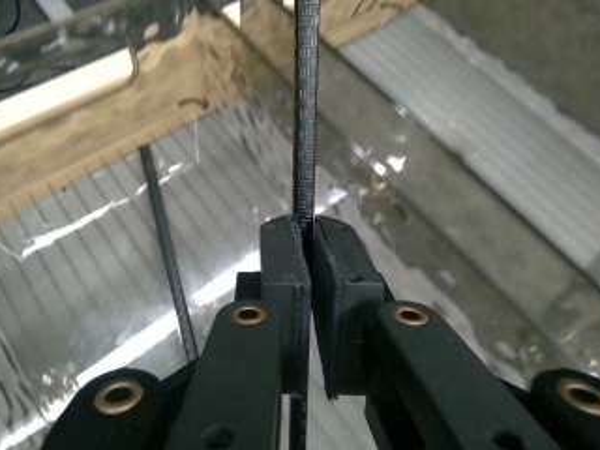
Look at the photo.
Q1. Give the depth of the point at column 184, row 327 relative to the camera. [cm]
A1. approximately 18.6 centimeters

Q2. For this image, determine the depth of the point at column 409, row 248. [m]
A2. approximately 0.160 meters

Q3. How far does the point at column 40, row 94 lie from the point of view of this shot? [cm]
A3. approximately 17.6 centimeters

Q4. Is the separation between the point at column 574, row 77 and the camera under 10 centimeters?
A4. no

